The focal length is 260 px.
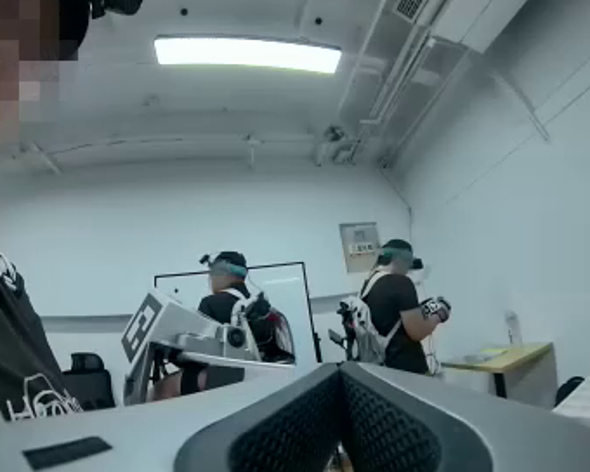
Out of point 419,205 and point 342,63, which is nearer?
point 342,63

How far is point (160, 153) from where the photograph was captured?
270.5 cm

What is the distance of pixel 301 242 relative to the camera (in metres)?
2.673

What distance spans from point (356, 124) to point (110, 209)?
2.771 metres

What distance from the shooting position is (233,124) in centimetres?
257.6

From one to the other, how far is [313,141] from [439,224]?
157.2 centimetres

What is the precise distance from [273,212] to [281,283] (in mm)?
940

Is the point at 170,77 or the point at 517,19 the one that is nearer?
the point at 517,19

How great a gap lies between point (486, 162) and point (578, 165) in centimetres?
78.2

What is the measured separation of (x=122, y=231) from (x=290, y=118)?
207.7 cm

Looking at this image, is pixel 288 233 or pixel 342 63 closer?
pixel 342 63

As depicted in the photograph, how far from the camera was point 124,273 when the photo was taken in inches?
92.39

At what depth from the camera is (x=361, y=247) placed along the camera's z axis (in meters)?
2.738

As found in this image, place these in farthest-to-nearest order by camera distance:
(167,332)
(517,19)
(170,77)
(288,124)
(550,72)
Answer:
(288,124)
(170,77)
(517,19)
(550,72)
(167,332)

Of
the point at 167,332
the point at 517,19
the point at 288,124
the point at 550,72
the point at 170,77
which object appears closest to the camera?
the point at 167,332

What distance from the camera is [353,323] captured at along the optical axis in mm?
1283

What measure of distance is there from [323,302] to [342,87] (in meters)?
2.144

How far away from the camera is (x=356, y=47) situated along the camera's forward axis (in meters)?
1.995

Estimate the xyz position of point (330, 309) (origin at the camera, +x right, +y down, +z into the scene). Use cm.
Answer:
(33.5, 72.4, 248.7)

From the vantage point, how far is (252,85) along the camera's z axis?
7.552 feet

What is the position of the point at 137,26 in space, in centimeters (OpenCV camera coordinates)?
(-131.5, -162.9, 164.0)

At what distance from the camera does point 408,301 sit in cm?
121.4

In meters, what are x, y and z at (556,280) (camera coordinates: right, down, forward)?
(1.706, 0.308, 1.206)
